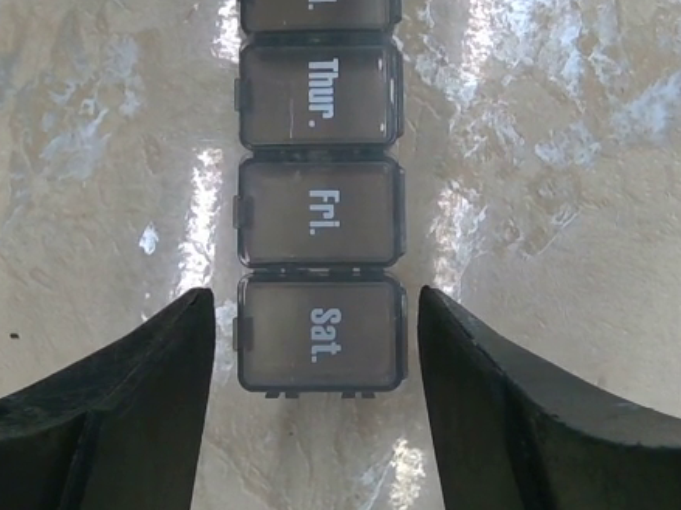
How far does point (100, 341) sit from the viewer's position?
0.22 meters

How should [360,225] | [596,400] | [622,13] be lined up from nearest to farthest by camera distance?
1. [596,400]
2. [360,225]
3. [622,13]

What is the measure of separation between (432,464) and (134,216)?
0.450 ft

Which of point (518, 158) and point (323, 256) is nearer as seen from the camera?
point (323, 256)

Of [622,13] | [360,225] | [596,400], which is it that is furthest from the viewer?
[622,13]

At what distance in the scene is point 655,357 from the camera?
0.21 m

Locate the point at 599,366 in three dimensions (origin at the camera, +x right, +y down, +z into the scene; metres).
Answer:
(0.089, 0.038, 0.214)

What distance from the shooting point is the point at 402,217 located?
0.15m

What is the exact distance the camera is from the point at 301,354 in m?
0.14

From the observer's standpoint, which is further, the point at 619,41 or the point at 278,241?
the point at 619,41

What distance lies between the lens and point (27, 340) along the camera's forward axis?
219 mm

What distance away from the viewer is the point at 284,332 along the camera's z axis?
0.473 feet

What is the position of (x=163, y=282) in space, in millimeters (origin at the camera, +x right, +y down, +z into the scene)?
(-63, 10, 217)

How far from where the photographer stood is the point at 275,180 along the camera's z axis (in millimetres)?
148

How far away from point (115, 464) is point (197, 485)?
153 millimetres

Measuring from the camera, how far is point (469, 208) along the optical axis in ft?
0.70

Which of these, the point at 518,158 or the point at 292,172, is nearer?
the point at 292,172

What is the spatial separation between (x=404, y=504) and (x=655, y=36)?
185 millimetres

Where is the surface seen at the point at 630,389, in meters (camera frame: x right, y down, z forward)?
(0.100, 0.046, 0.214)

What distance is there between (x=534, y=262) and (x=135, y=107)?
0.495ft

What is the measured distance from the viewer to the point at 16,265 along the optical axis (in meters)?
0.22

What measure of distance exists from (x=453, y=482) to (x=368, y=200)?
0.214 ft

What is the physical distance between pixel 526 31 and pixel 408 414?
13.9 cm
